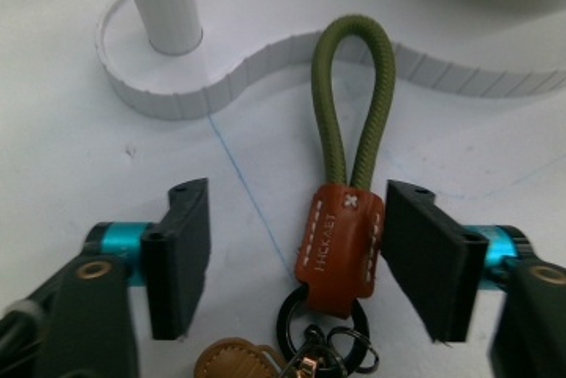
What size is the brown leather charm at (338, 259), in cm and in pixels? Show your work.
Actual size ≈ 3.8 cm
Opposite edges: (325, 312), (356, 189)
Size in the image = √((356 − 325)² + (312 − 189)²) = 127 px
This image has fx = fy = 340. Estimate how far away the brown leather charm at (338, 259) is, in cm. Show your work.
Depth = focal length × actual size / size in the image = 340 × 3.8 / 127 = 10.2 cm
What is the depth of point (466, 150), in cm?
12.9
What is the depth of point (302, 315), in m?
0.105
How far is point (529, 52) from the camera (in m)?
0.131
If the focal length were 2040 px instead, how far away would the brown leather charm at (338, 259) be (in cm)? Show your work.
Depth = focal length × actual size / size in the image = 2040 × 3.8 / 127 = 61.0 cm
